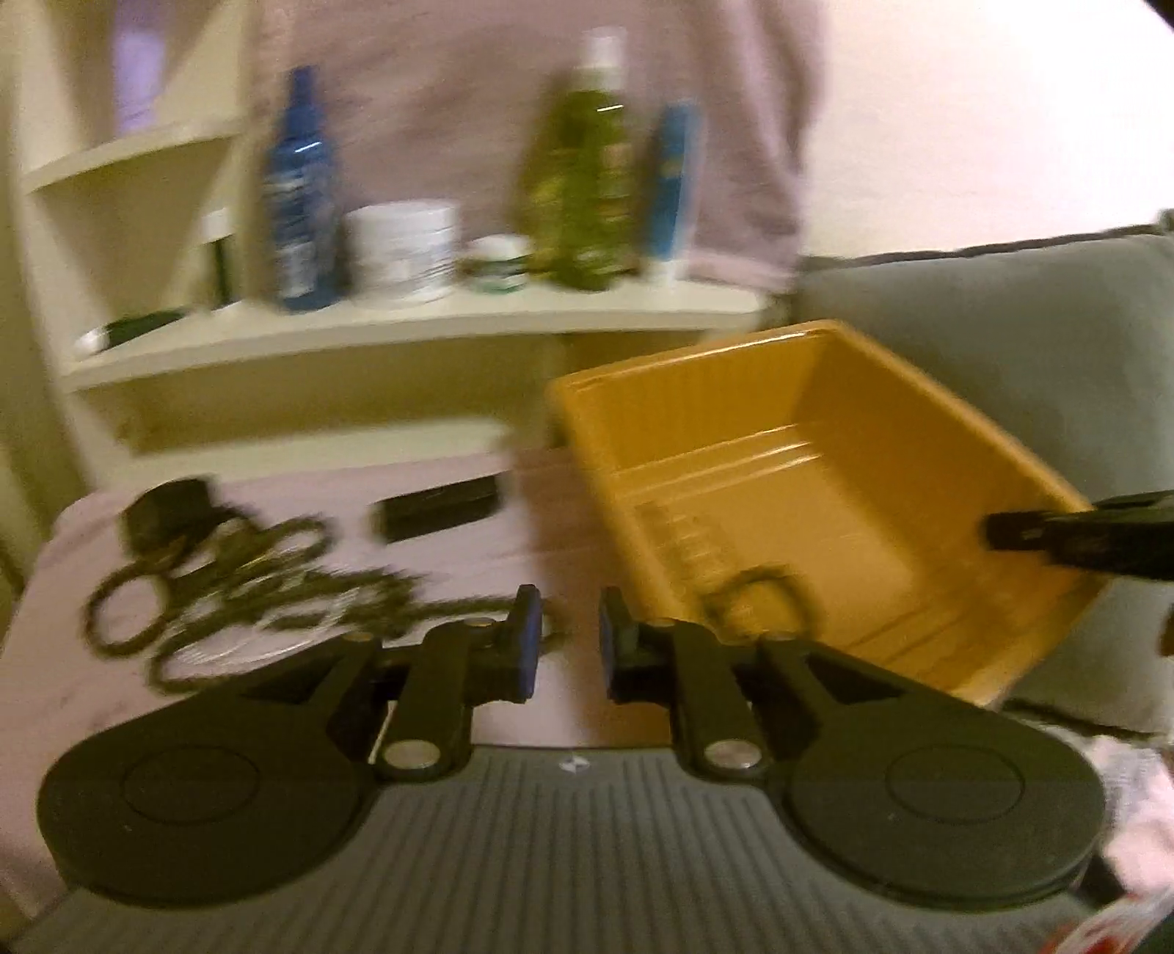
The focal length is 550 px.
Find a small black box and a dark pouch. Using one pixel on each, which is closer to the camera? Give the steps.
Small black box: pixel (439, 505), depth ≈ 29.0 cm
Dark pouch: pixel (169, 514), depth ≈ 23.6 cm
Comparison: 23.6 < 29.0
Answer: dark pouch
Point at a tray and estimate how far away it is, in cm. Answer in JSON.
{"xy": [807, 470], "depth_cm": 35.3}
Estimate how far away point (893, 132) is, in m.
0.414
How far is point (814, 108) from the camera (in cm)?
33.9
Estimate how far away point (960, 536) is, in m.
0.256
